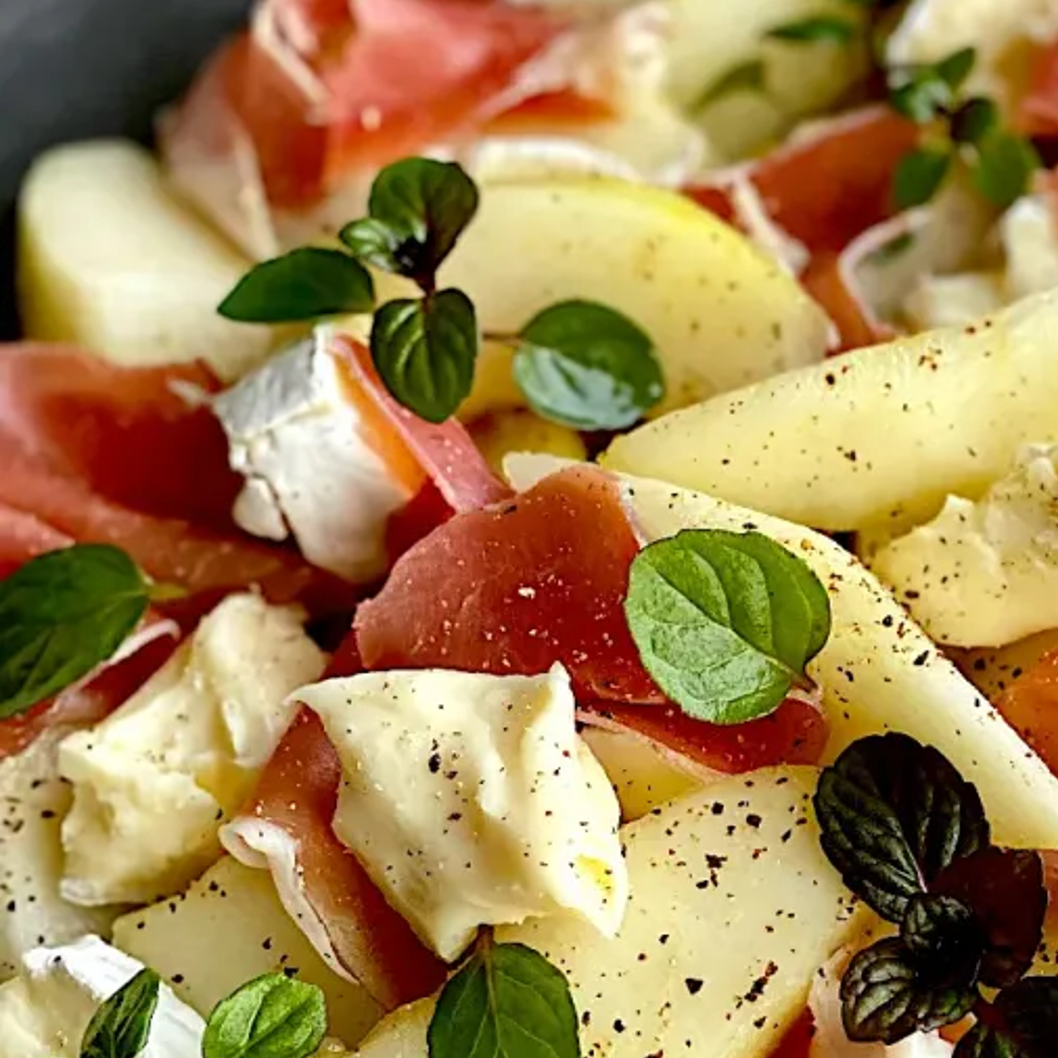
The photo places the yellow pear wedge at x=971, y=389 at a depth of 44.0 centimetres.
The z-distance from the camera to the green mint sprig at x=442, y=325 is 44.0 centimetres.
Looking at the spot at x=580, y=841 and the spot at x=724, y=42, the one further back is the spot at x=724, y=42.
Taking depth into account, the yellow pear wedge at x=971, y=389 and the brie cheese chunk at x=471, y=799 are 7.0 centimetres apart.
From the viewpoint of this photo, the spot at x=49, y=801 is 43.9 centimetres away.
